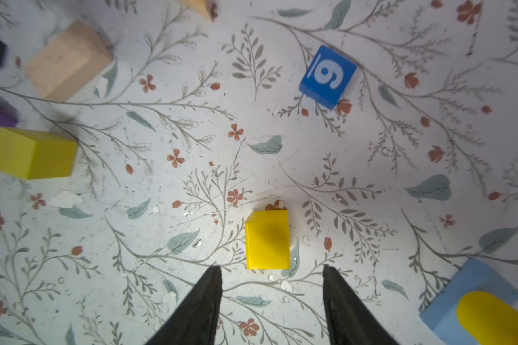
If grasping right here misses the light blue block @ (464, 292), was the gripper too far to the left or right in the camera view?
A) left
B) right
A) left
Were the light blue block @ (464, 292) and the glossy yellow block @ (267, 239) swapped, would the camera then see the light blue block @ (464, 292) to the right or left of the glossy yellow block @ (267, 239)?
A) right
B) left
B) left
If this photo were flipped upside down, would the light blue block @ (464, 292) appear below the glossy yellow block @ (267, 239)?
A) no
B) yes
A) no
